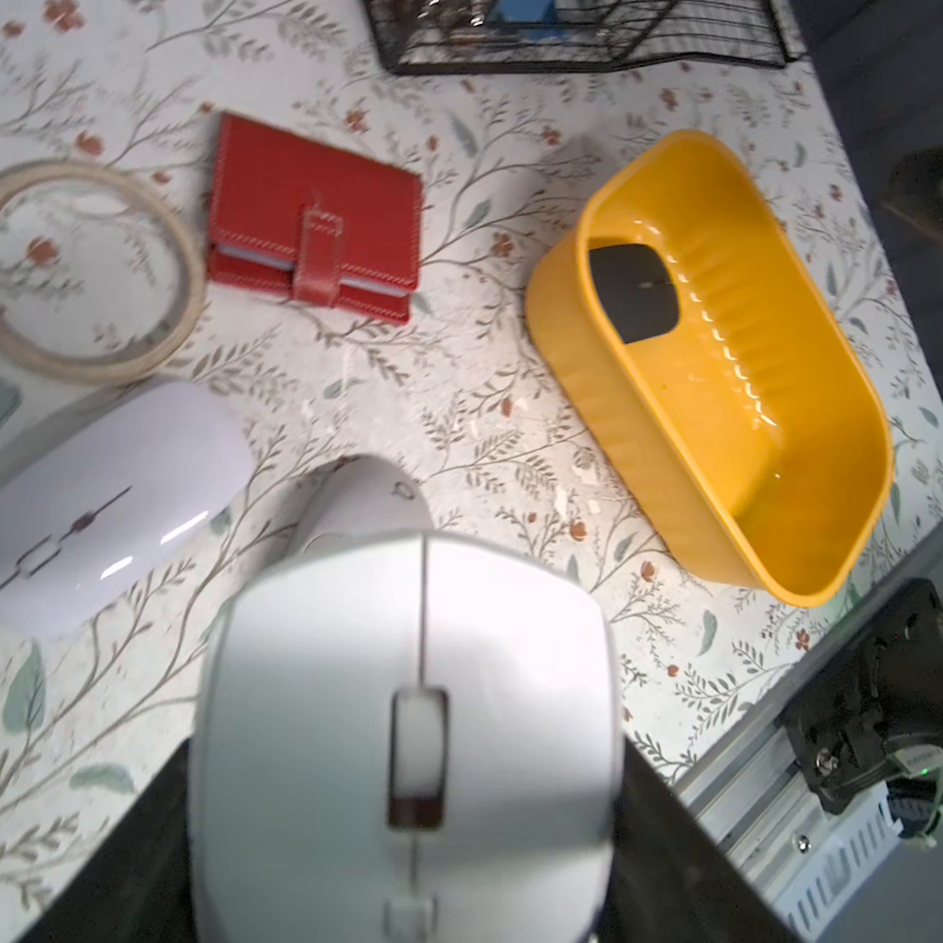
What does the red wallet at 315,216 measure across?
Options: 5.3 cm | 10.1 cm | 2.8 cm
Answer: 10.1 cm
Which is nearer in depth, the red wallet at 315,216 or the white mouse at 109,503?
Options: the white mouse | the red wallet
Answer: the white mouse
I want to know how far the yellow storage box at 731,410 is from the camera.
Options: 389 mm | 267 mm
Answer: 389 mm
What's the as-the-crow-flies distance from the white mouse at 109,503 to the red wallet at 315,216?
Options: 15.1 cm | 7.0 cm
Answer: 15.1 cm
